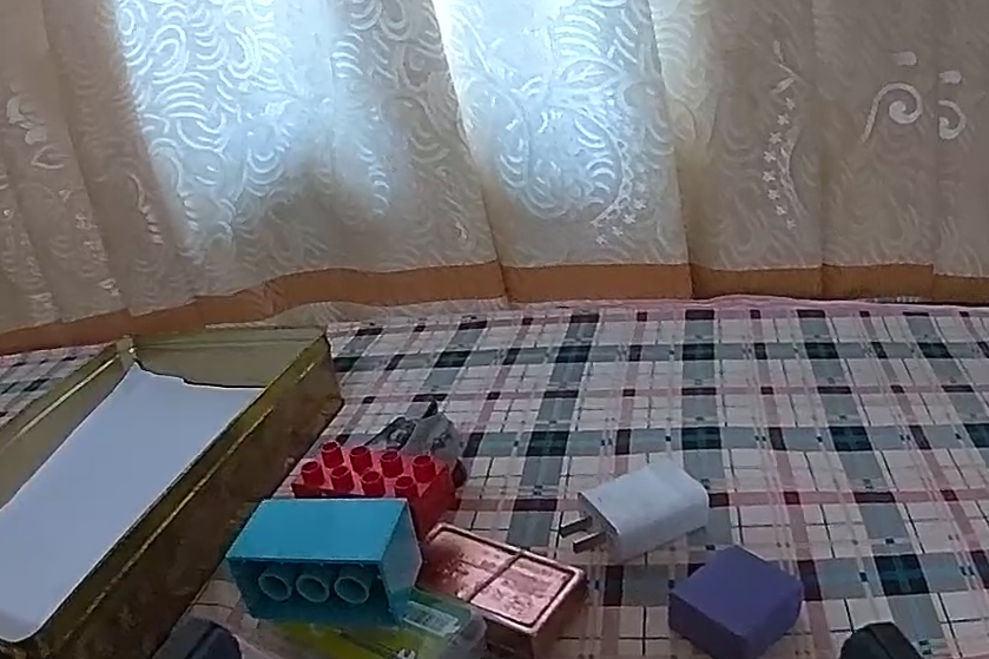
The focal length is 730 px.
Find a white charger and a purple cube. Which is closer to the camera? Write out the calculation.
White charger: at (644, 508), depth ≈ 30.6 cm
Purple cube: at (736, 604), depth ≈ 25.4 cm
Compare the depths: 25.4 < 30.6
Answer: purple cube
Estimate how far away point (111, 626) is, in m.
0.255
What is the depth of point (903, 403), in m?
0.392
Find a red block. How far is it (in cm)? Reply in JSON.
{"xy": [421, 481], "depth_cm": 29.6}
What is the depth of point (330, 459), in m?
0.309
